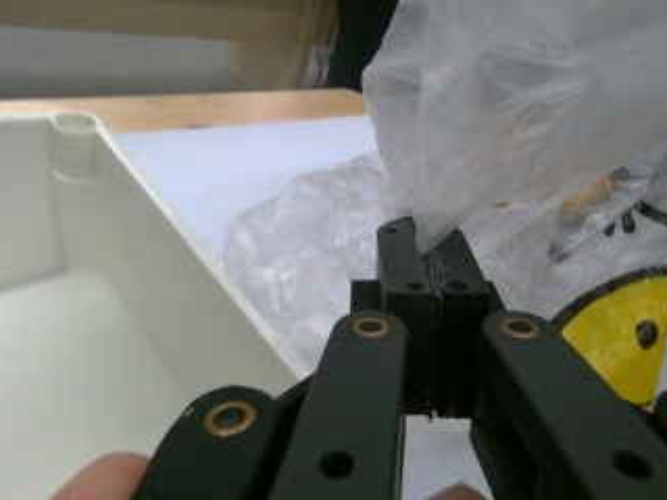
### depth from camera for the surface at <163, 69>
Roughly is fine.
about 81 inches

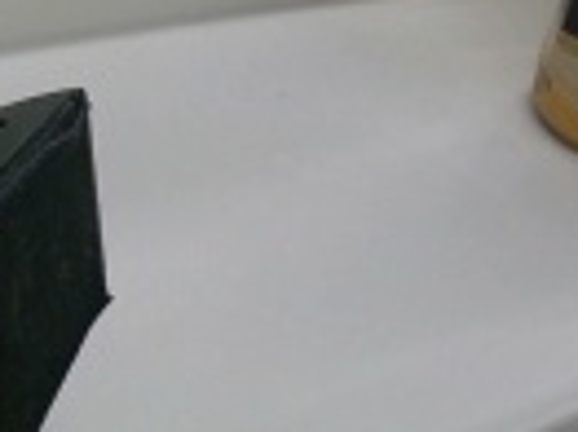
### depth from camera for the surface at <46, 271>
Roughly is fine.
about 4 inches

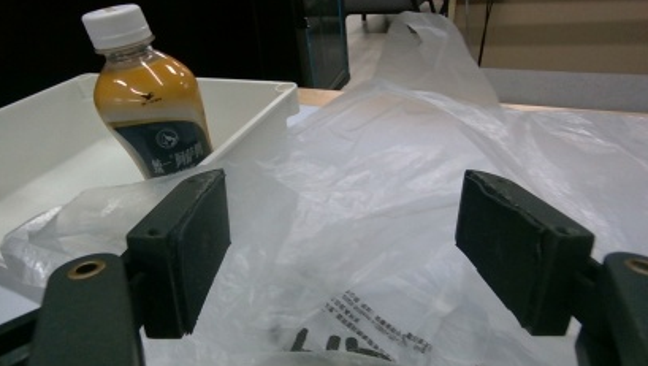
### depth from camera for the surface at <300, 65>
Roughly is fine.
about 60 inches

